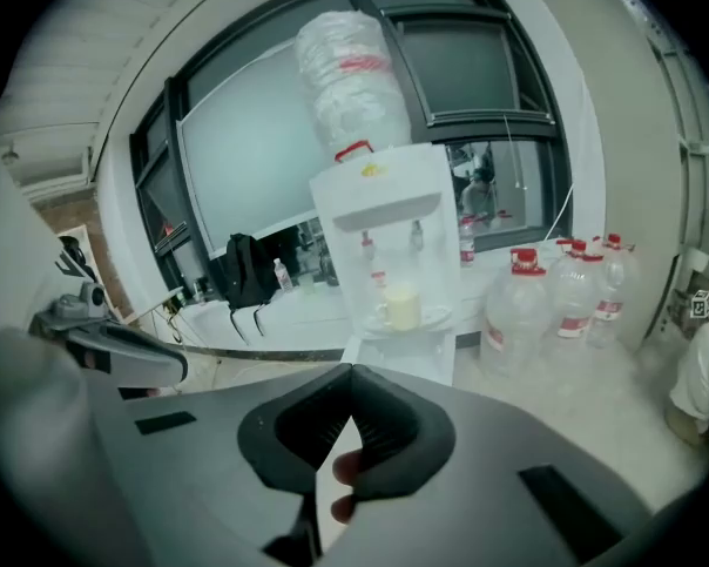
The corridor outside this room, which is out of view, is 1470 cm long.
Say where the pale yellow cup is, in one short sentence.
The pale yellow cup is on the drip tray of the white water dispenser.

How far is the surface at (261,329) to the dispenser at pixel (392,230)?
0.963 meters

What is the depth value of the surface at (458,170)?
0.819 meters

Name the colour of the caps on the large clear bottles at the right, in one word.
Red

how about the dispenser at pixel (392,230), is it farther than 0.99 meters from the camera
no

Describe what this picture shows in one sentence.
A gripper points toward a white water dispenser with a large bottle on top, in front of a dark-framed window, with a black backpack to the left and large clear bottles to the right.

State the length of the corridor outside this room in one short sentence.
The corridor is 1470 cm long.

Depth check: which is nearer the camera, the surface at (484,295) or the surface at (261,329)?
the surface at (484,295)

